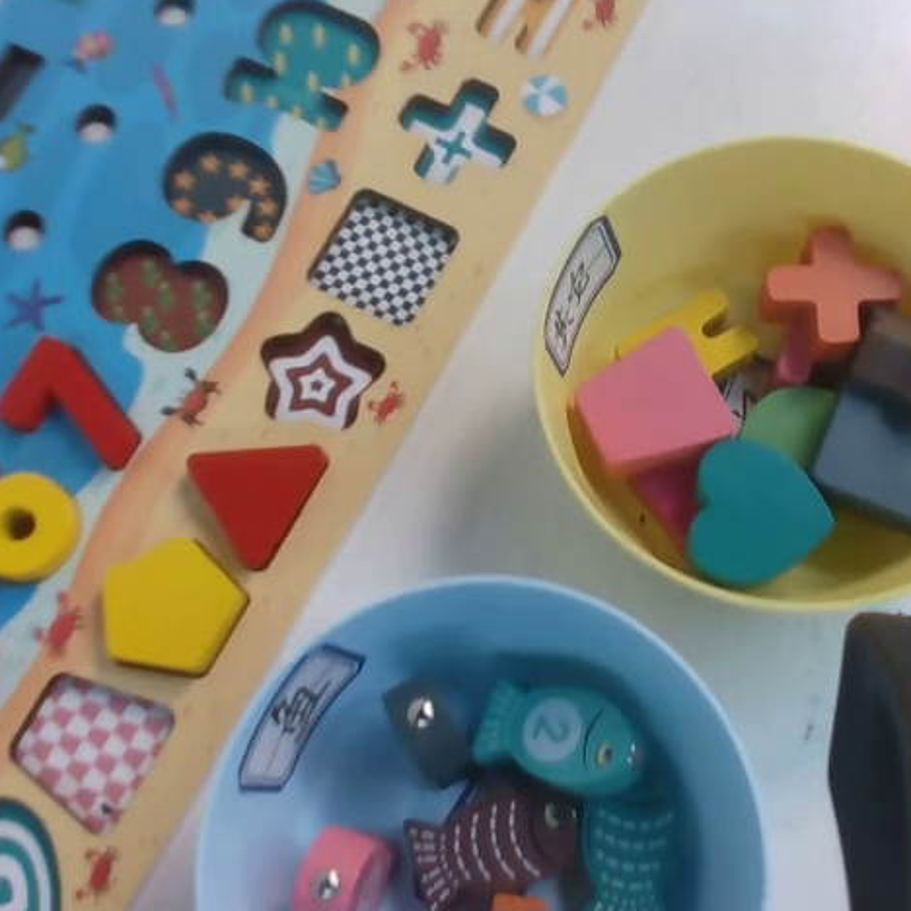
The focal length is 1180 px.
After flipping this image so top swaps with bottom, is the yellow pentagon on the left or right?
left
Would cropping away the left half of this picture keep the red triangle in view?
no
